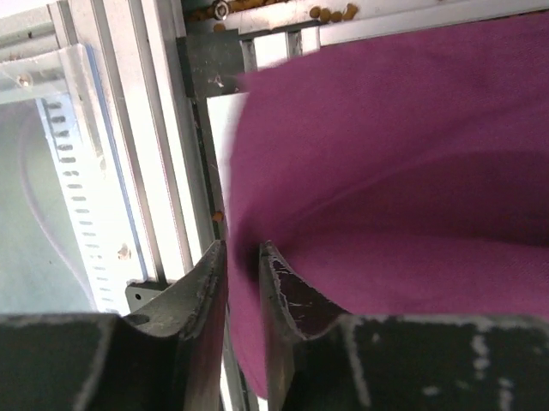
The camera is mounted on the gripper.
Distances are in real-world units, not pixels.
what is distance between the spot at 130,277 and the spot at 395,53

25.7 centimeters

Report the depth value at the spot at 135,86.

24.3 centimeters

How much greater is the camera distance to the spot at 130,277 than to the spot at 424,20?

10.9 centimeters

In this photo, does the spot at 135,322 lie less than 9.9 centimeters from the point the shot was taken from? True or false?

true

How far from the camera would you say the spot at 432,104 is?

18.0 centimeters

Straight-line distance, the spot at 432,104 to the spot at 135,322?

16.5 centimeters

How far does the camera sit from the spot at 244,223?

16.0 centimeters

